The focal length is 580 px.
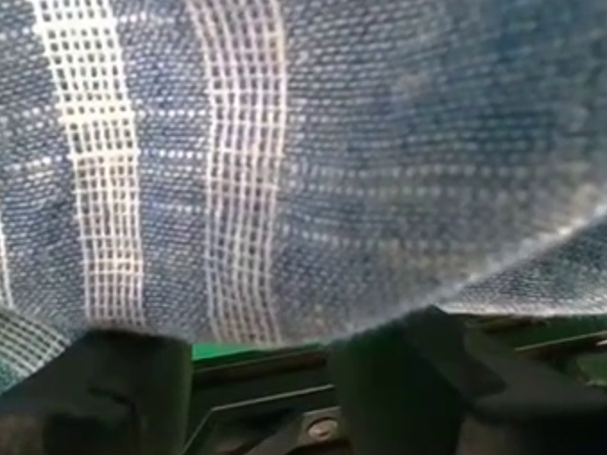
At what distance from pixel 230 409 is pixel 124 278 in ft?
0.32

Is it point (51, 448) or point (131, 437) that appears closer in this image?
point (51, 448)

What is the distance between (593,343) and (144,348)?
0.556 feet

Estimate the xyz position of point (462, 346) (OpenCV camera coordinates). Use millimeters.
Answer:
(19, 15, 77)

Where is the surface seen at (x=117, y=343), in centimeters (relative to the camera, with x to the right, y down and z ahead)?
(-2.3, 1.4, 6.9)

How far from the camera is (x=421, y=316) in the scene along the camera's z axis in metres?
0.08

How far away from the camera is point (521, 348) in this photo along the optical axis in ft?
0.65

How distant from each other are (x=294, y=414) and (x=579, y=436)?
0.418ft

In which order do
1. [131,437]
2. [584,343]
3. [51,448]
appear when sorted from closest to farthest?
[51,448], [131,437], [584,343]

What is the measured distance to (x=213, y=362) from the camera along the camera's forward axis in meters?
0.17

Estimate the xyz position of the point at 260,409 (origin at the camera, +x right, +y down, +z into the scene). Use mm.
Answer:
(-13, 52, 168)

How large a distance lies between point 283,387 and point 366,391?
0.295ft

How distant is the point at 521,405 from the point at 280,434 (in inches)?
4.52

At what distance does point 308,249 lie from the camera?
3.06 inches

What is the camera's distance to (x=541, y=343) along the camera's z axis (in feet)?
0.65

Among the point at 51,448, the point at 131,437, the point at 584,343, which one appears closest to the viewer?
the point at 51,448

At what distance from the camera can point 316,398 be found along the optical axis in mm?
174

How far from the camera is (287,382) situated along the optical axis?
0.17m

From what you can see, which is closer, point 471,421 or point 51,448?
point 51,448

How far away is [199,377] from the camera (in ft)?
0.55

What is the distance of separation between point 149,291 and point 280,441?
4.06 inches

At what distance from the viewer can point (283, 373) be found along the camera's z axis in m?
0.17
